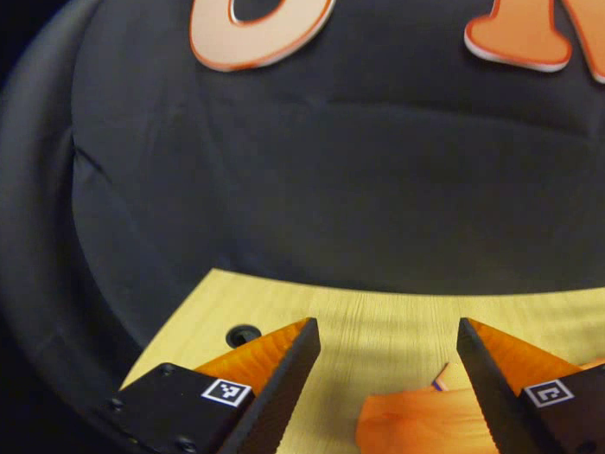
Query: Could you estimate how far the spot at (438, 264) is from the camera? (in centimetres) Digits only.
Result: 33.9
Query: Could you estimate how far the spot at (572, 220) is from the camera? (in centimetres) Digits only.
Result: 22.2
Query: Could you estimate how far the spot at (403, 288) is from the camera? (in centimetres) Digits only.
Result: 38.8
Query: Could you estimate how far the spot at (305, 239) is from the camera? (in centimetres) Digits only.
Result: 38.9
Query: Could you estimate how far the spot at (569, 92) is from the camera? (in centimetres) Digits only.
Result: 14.8
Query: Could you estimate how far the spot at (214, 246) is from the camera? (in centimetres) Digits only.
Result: 46.1
